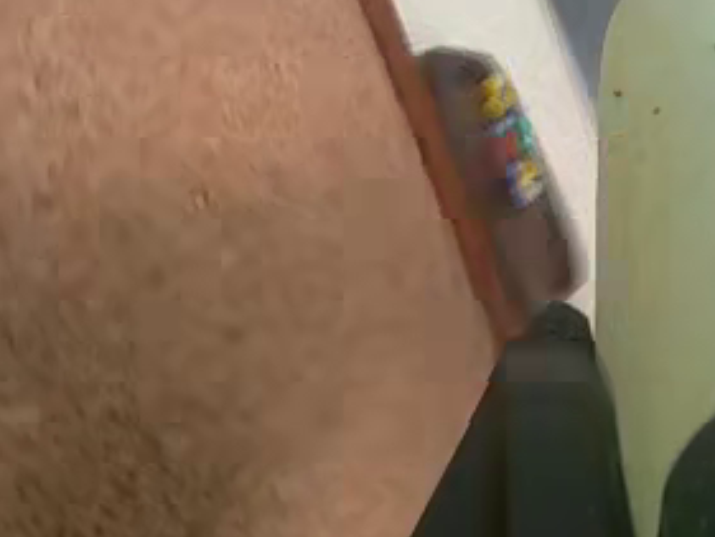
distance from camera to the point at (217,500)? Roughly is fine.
15 centimeters

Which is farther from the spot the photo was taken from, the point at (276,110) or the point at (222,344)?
the point at (276,110)

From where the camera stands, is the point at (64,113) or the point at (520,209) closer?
the point at (64,113)

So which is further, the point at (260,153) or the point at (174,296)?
the point at (260,153)

